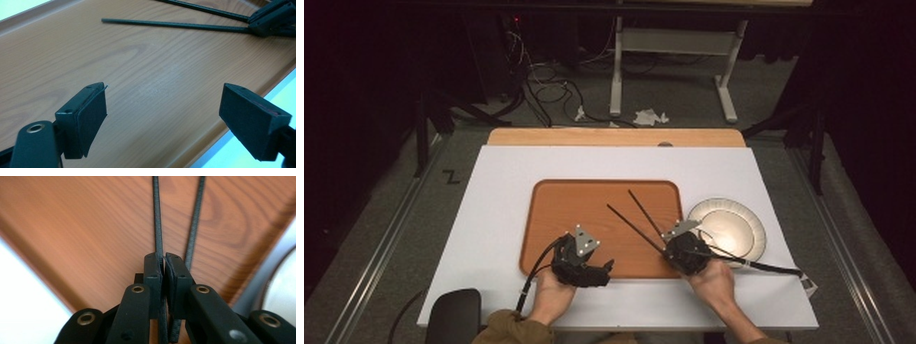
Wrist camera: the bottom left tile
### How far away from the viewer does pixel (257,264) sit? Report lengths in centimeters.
11.1cm.

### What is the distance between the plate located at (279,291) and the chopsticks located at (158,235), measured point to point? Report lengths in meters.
0.095m.

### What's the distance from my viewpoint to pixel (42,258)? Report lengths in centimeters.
10.9cm.

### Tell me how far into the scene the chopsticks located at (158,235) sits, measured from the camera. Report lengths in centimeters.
11.9cm.

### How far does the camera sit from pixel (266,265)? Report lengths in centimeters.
12.2cm.

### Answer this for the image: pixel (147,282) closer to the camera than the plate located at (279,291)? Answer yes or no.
Yes.

